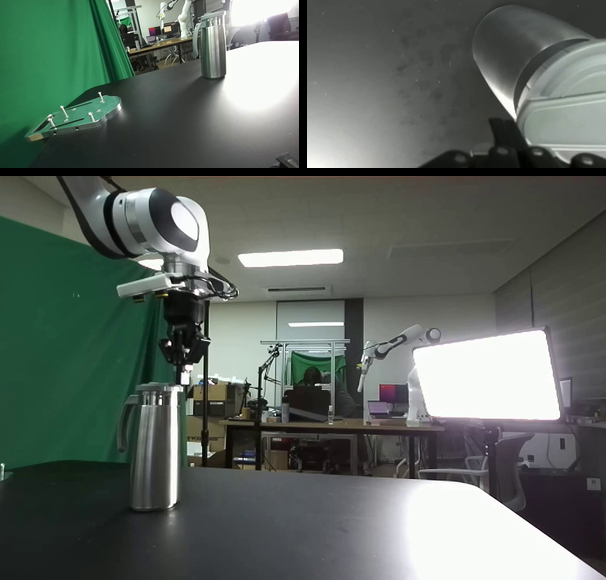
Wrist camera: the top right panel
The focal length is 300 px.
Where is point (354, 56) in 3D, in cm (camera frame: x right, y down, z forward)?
(-13.1, -3.5, 39.1)

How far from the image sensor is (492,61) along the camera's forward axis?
0.903ft

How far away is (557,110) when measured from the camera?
0.163 metres

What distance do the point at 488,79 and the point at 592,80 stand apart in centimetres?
13.0

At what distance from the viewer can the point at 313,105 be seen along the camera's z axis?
0.408 m

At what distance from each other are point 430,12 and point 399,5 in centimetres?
3.8

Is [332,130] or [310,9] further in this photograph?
[332,130]

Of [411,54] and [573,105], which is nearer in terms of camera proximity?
[573,105]

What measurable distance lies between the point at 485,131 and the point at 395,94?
0.139m

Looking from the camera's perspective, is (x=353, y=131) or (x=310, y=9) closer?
(x=310, y=9)

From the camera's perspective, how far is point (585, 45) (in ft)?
0.525

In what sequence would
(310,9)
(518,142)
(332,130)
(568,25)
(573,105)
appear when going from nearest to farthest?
(518,142)
(573,105)
(568,25)
(310,9)
(332,130)

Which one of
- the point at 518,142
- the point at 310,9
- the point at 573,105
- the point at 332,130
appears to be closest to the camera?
the point at 518,142

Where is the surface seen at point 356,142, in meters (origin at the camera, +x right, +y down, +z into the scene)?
(-0.144, 0.084, 0.429)

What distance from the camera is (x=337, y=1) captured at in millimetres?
370

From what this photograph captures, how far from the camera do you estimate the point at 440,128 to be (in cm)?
43.1

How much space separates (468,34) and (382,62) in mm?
116

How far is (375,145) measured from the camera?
1.422 feet

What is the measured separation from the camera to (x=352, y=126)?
0.422m

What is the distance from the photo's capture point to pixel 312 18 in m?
0.374

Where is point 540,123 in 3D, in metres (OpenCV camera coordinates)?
(0.046, 0.022, 0.166)

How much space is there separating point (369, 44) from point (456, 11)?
0.383 ft

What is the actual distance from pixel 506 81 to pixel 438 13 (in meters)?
0.186
